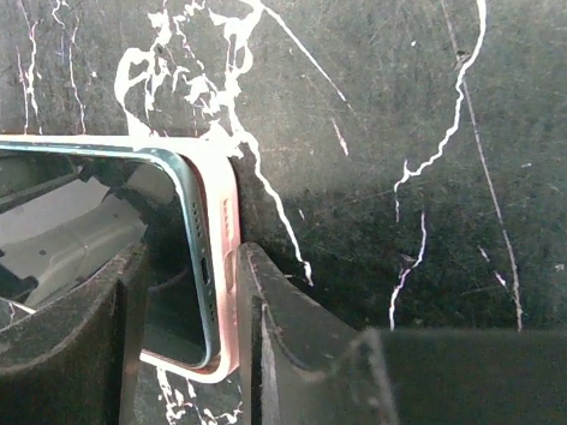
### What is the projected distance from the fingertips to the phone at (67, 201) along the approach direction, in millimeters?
29 mm

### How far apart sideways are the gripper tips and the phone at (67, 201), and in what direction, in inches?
left by 1.6 in

